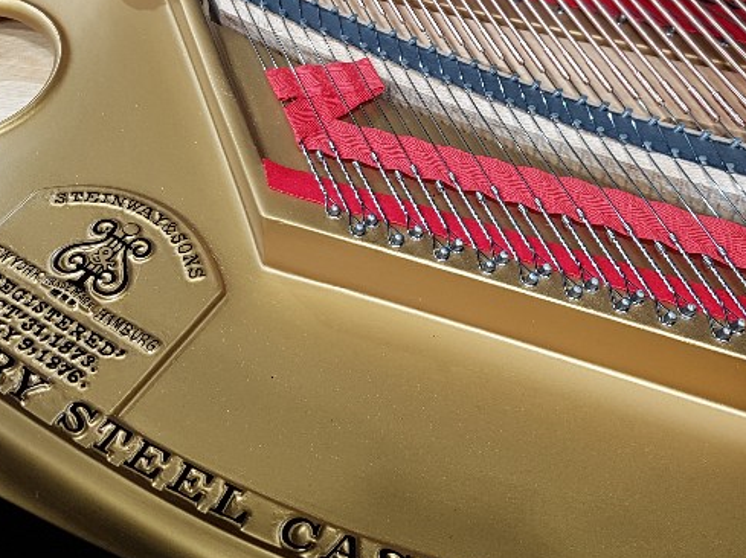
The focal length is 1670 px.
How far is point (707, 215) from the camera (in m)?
0.508
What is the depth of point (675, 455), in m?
0.455
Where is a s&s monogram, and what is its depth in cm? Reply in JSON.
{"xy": [104, 258], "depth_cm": 50.3}
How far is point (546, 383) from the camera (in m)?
0.472
